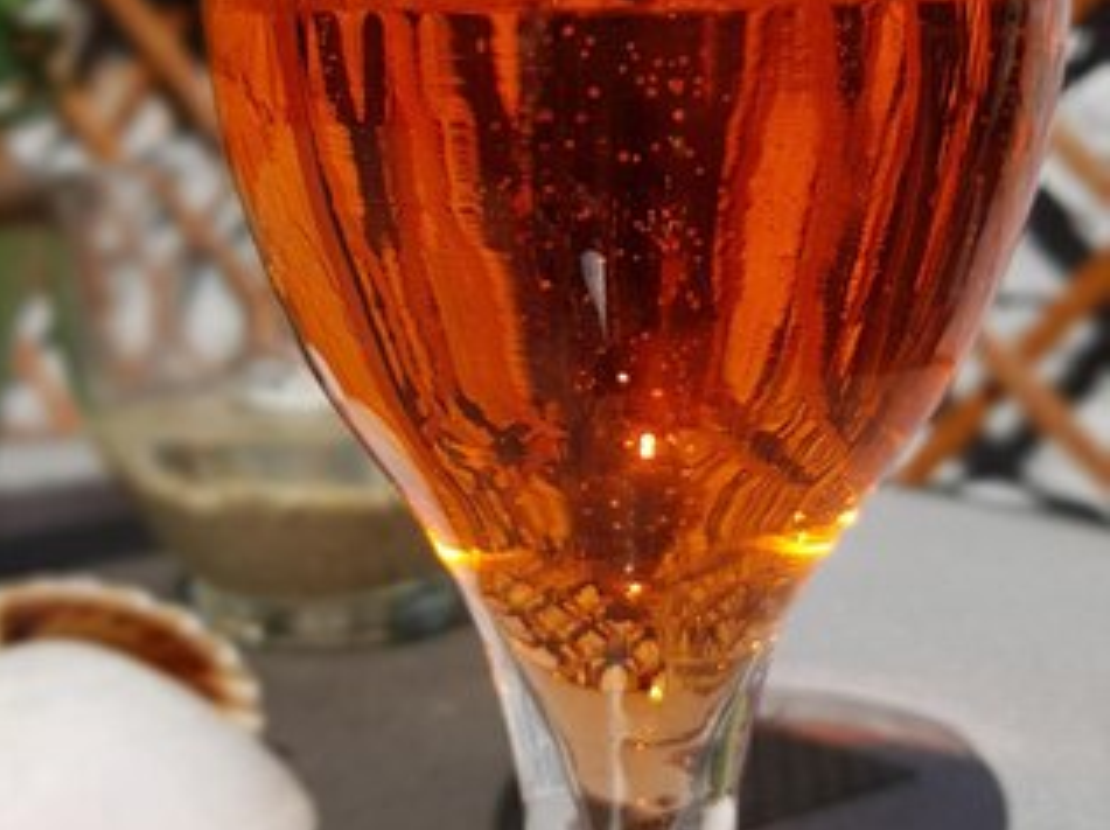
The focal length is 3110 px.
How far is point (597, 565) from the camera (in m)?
0.27
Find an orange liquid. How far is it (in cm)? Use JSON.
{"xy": [635, 243], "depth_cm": 25.3}
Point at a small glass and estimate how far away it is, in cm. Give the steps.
Position in the image: (229, 418)
Edge pixels: (89, 173), (358, 642)
Size in pixels = sqrt((358 - 89)**2 + (642 - 173)**2) = 541 px
Physical size ~ 8.6 cm
Distance from the camera = focal length * physical size / size in pixels = 3110 * 8.6 / 541 = 49.4 cm
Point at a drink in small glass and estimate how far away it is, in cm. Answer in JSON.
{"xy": [642, 341], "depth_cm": 25.6}
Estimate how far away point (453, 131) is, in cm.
25.5
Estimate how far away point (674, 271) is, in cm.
25.4
